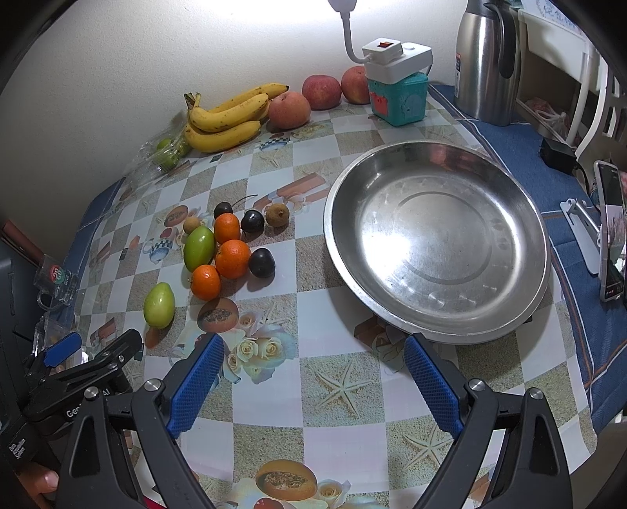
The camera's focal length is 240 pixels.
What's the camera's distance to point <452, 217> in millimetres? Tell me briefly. About 224 mm from the camera.
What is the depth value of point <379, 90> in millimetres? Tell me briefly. Maybe 276 mm.
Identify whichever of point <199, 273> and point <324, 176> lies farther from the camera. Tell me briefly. I'd go with point <324, 176>.
